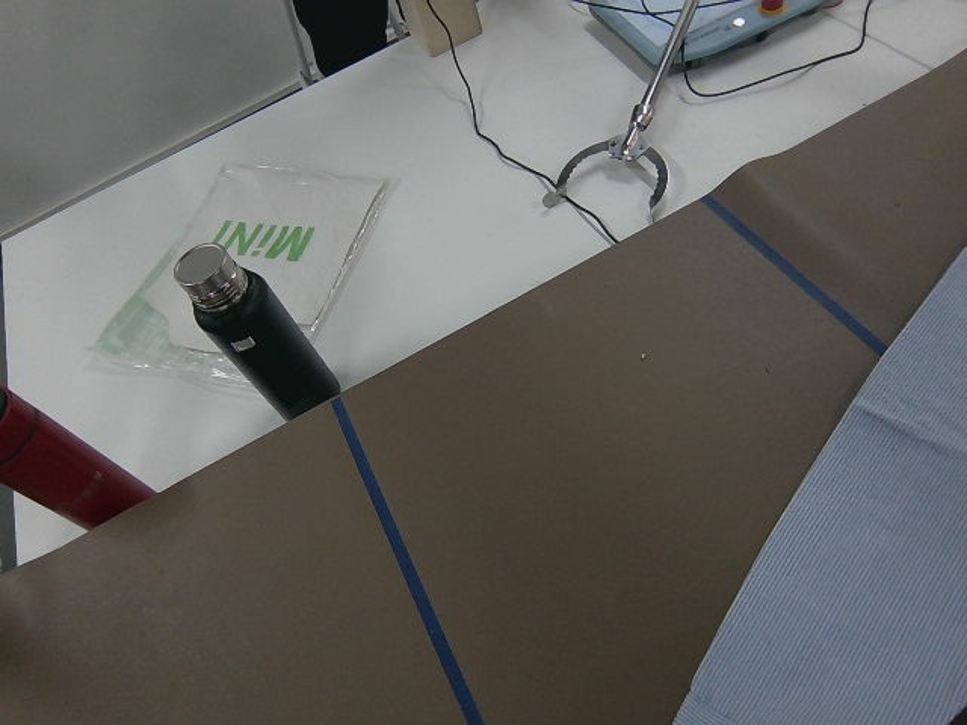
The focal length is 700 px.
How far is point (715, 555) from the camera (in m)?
0.490
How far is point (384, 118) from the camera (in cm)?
105.0
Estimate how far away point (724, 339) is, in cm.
58.4
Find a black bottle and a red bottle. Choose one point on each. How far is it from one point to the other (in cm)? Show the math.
Black bottle: at (239, 313), depth ≈ 60.6 cm
Red bottle: at (49, 464), depth ≈ 59.2 cm
Difference in the image plane ≈ 20.3 cm
Depth difference = 60.6 - 59.2 = 1.4 cm
Distance = √(difference in the image plane² + depth difference²) = √(20.3² + 1.4²) = 20.3 cm
